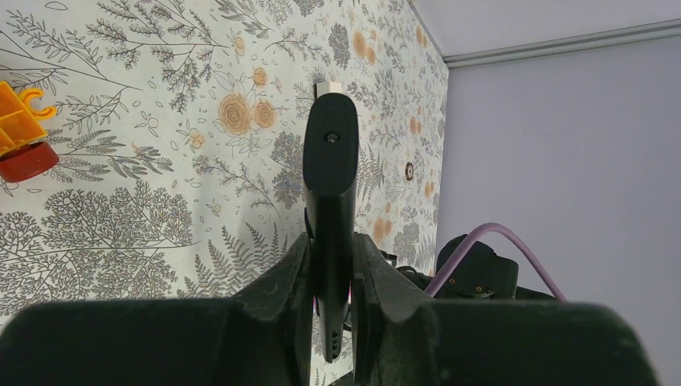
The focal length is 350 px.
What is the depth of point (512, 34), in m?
0.842
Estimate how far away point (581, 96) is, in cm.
83.0
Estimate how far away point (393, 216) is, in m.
0.688
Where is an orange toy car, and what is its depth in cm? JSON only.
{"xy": [29, 157], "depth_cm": 18.4}
